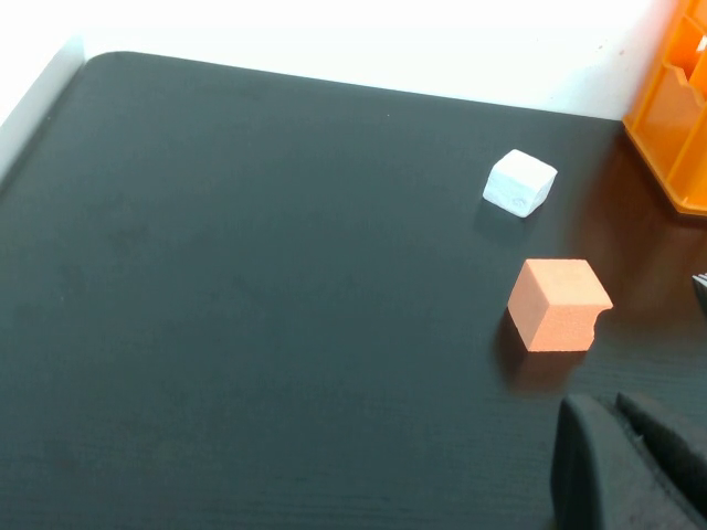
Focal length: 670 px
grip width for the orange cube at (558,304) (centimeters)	6
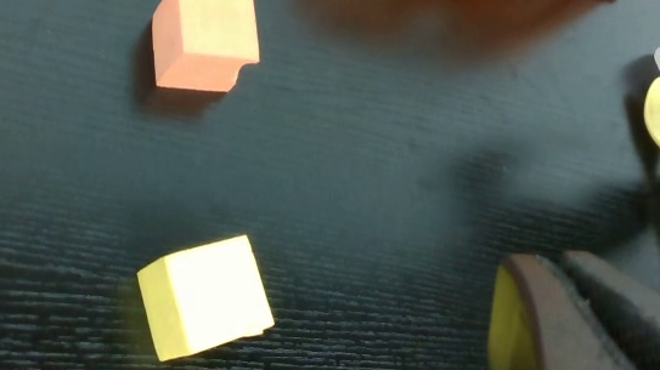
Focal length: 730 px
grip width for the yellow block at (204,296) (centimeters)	5
